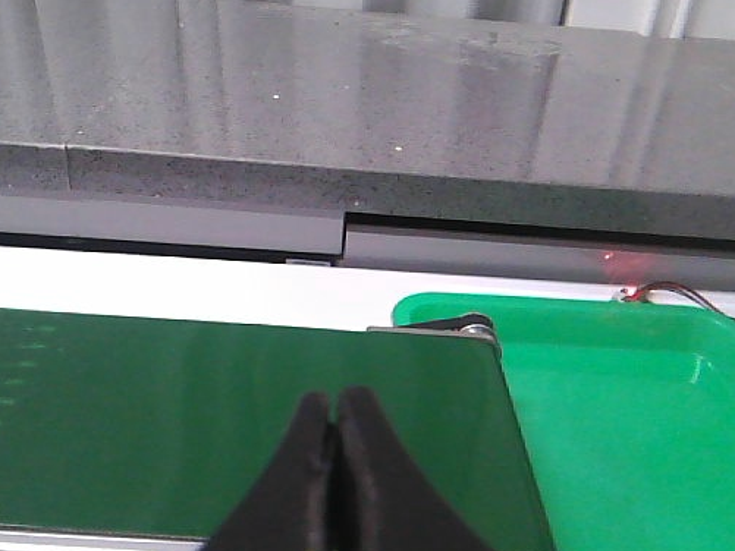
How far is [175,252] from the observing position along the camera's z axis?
2.020 feet

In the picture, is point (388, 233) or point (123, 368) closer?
point (123, 368)

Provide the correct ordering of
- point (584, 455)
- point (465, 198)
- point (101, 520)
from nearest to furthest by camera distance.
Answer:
point (101, 520) → point (584, 455) → point (465, 198)

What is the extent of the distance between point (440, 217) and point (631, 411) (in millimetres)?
204

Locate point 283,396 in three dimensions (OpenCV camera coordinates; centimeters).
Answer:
(-4.3, 6.2, 37.2)

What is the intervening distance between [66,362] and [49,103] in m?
0.341

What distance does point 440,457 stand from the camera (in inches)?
13.71

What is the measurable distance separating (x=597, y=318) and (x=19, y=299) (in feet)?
1.412

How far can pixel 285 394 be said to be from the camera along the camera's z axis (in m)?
0.373

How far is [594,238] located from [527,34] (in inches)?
20.63

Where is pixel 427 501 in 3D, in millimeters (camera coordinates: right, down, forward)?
(7, 25, 81)

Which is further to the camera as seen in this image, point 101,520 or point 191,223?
point 191,223

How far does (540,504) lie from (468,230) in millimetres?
327

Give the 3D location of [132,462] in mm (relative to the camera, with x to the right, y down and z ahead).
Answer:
(-105, 84, 324)

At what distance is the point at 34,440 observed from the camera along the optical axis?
32.8 centimetres

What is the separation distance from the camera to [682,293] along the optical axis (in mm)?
628

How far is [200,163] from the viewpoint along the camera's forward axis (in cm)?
56.1

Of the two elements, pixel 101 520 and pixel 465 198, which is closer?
pixel 101 520

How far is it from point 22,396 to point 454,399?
0.216m

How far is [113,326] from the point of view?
1.324ft

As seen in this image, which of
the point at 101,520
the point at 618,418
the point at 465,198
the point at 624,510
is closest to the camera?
the point at 101,520

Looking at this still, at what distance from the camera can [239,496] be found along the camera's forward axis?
0.316 metres

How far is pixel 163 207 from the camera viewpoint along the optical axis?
58.8 cm
